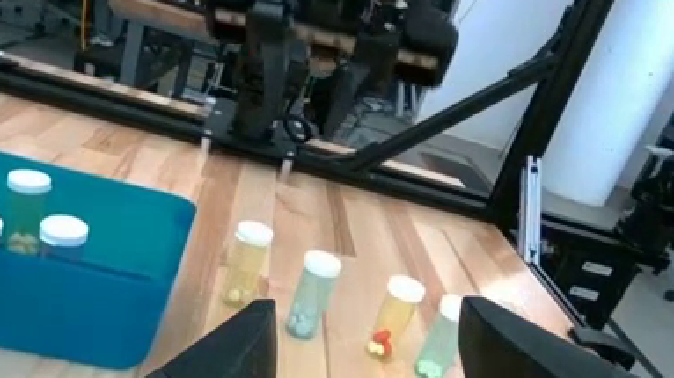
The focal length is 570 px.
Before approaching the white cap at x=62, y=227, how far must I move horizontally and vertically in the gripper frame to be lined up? Go 166 millimeters left and 62 millimeters down.
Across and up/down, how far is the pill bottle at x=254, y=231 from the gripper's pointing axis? Shift 62 millimeters left and 94 millimeters down.
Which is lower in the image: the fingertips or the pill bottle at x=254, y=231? The fingertips are lower in the image.
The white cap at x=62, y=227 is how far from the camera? It's 339 millimeters away.
